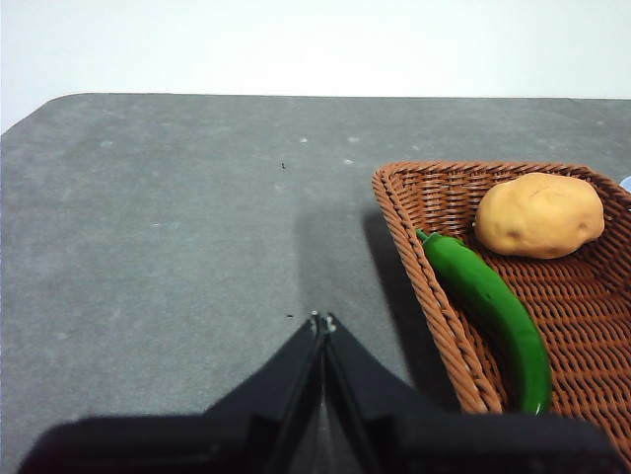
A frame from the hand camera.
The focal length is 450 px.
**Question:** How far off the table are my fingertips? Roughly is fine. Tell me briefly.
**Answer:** The drop is 5 in.

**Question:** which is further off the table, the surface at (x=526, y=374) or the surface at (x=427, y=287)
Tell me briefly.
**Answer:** It's the surface at (x=427, y=287).

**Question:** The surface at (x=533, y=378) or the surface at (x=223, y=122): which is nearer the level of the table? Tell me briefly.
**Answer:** The surface at (x=223, y=122) is lower.

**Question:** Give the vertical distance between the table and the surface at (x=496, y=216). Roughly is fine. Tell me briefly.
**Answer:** Its height is 2 in.

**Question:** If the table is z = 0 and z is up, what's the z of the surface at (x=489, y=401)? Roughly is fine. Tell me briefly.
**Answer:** It's 2 in up.

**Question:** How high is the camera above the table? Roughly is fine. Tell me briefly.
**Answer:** The camera is at 8 in.

